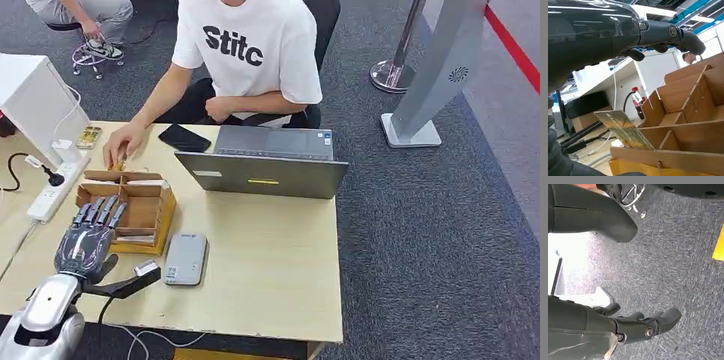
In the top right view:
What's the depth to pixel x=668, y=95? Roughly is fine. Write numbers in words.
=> twenty-six centimetres
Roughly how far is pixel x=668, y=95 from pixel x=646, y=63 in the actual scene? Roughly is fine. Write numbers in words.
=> twenty-seven centimetres
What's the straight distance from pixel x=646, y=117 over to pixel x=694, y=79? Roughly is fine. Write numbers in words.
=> nine centimetres
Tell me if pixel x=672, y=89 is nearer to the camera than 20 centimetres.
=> no
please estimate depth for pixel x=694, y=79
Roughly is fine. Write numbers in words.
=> twenty-two centimetres
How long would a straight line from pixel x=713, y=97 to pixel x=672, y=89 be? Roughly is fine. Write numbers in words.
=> seven centimetres
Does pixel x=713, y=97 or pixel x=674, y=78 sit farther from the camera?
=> pixel x=674, y=78
